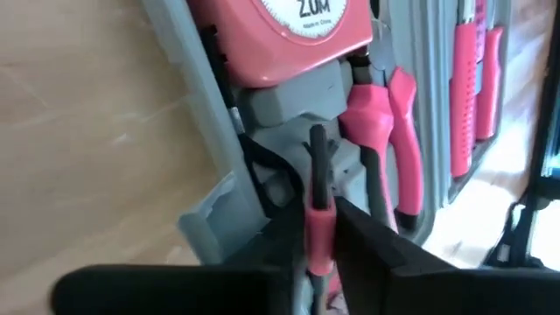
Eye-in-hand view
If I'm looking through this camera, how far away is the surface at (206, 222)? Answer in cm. The camera is 8.4 cm from the surface at (206, 222).
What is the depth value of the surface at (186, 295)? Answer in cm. About 3.6 cm from the camera.
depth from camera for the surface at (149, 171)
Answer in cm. That's 8.9 cm.
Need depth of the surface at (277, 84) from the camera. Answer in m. Its depth is about 0.086 m.
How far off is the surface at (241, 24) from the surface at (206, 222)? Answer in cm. I'd say 5.6 cm.
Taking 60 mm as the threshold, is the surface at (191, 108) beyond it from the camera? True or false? true
